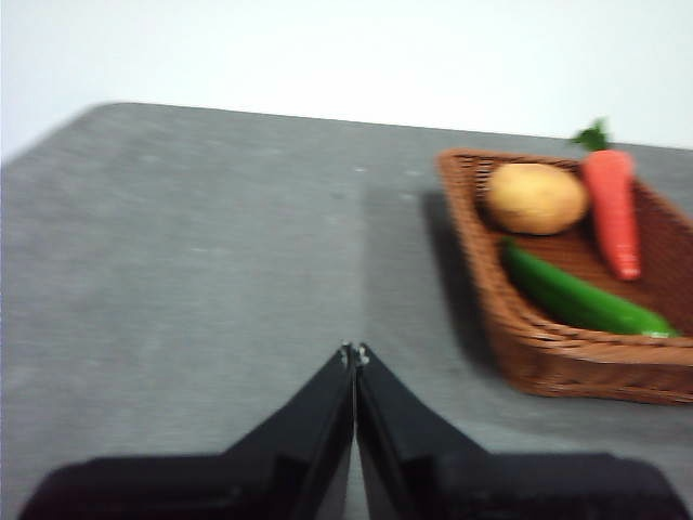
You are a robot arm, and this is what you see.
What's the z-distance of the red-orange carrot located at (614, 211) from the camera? 0.415 metres
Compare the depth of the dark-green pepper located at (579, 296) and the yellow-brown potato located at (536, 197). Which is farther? the yellow-brown potato
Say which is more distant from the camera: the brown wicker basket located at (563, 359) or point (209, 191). point (209, 191)
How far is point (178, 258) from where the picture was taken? 0.363 metres
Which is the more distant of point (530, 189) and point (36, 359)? point (530, 189)
